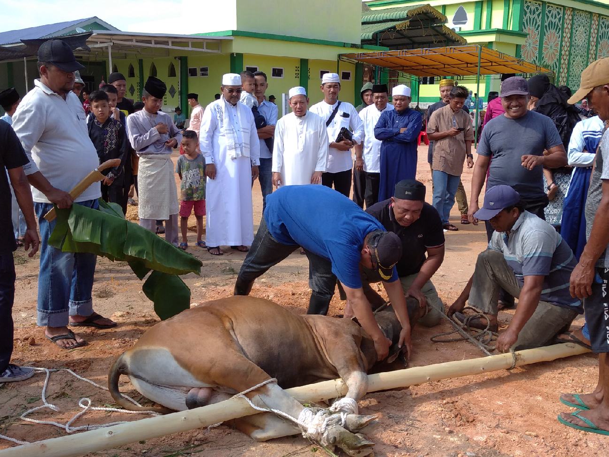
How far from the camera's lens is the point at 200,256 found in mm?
8143

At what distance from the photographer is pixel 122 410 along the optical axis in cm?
389

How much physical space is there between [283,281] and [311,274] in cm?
210

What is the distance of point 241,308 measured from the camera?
13.5 ft

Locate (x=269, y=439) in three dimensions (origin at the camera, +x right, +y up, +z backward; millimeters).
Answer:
(-207, -1250, -3650)

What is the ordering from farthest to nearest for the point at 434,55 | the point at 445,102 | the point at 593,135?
the point at 434,55 > the point at 445,102 > the point at 593,135

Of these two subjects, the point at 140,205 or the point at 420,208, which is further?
the point at 140,205

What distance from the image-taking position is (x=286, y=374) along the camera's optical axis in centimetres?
406

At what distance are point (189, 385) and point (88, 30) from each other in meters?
20.6

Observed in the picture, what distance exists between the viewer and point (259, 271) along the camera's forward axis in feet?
17.8

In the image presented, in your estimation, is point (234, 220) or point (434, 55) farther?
point (434, 55)

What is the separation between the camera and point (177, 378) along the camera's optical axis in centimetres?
370

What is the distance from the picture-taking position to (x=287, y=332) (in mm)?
4106

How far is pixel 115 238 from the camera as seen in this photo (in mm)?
4639

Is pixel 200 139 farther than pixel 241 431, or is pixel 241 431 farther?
pixel 200 139

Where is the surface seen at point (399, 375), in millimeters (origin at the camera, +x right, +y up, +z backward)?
(642, -990, -4136)

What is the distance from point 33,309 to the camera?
241 inches

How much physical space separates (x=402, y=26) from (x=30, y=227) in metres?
24.6

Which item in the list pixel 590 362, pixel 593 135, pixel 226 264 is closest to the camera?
pixel 590 362

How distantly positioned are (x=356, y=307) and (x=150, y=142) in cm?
458

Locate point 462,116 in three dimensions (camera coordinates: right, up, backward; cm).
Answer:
(256, 181, -993)

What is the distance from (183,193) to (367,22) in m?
22.5

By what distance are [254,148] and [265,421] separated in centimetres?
536
